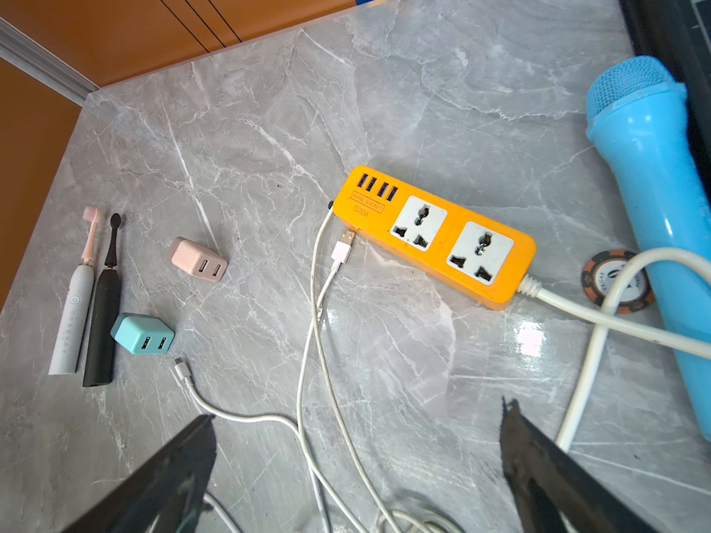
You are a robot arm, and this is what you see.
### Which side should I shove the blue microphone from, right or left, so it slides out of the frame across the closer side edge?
left

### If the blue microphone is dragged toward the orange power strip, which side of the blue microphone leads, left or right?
left

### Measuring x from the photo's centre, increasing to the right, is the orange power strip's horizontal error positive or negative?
positive

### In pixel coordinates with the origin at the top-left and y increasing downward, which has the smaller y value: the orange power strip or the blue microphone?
the blue microphone

